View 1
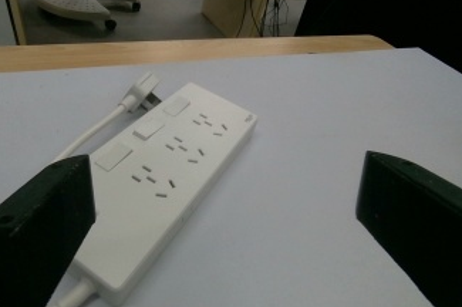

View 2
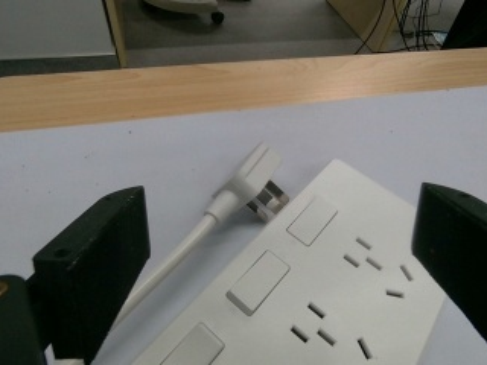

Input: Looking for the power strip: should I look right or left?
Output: right
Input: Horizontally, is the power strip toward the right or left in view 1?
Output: left
